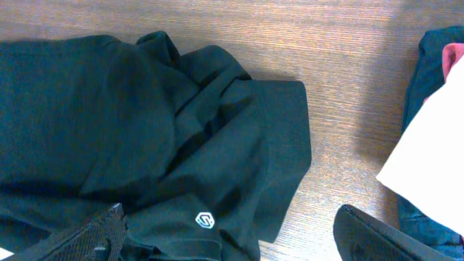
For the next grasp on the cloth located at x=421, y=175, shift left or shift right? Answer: right
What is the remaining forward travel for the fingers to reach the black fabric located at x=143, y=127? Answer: ~192 mm
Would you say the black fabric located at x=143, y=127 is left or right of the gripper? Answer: left
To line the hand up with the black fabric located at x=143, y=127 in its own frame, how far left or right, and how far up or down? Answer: left 107 mm; down 46 mm
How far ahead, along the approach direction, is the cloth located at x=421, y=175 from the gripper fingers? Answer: ~102 mm
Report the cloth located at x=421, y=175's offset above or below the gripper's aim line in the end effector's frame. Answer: down 52 mm
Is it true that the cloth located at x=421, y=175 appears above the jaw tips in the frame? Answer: yes
